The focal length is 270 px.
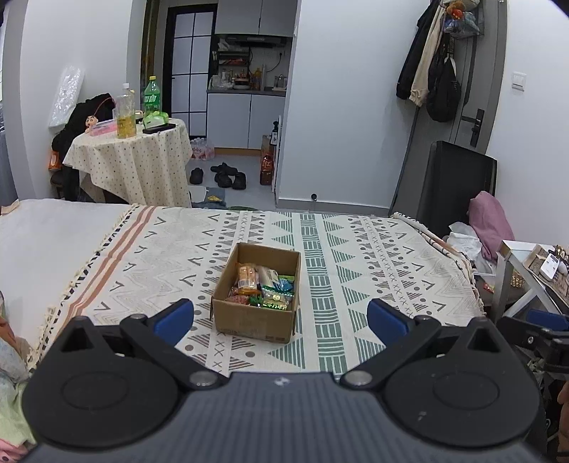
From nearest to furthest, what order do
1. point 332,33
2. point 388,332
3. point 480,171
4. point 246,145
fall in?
point 388,332, point 480,171, point 332,33, point 246,145

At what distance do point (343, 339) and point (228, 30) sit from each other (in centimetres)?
306.8

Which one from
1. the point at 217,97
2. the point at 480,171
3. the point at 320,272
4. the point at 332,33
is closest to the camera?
the point at 320,272

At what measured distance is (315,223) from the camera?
3.010 feet

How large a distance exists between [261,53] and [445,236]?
3000 mm

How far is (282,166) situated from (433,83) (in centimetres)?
117.3

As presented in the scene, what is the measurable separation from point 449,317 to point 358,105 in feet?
4.895

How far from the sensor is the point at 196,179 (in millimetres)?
2205

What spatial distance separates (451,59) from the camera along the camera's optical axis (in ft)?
3.470

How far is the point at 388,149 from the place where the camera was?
69.13 inches

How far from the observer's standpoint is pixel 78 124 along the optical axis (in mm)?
1152

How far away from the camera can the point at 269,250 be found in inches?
24.22

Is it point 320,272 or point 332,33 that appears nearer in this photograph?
point 320,272

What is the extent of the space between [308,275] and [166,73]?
337.1 cm

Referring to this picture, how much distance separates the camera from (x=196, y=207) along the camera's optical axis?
1.871 meters

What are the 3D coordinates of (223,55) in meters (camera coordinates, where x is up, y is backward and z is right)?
(2.204, -2.625, -0.697)

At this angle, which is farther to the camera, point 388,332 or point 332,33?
point 332,33

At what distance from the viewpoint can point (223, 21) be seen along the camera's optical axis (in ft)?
6.985

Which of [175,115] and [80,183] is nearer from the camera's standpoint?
[80,183]

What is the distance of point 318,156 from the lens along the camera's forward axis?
1792mm

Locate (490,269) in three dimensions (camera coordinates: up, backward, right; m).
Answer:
(-0.126, -0.784, 0.817)

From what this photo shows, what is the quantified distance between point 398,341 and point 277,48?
346.9 cm

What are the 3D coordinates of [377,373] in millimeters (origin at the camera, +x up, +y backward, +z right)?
(-36, -60, 26)
